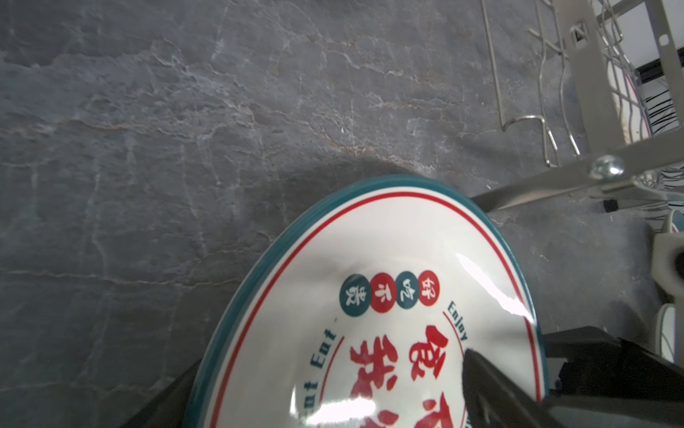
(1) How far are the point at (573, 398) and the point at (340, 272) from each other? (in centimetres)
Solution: 12.8 centimetres
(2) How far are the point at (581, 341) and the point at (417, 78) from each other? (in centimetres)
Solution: 19.7 centimetres
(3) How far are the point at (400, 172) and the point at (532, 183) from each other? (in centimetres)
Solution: 7.0 centimetres
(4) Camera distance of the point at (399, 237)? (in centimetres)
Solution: 12.8 centimetres
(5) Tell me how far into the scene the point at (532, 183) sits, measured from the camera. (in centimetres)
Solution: 13.5 centimetres
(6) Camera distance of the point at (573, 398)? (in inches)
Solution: 4.8 inches
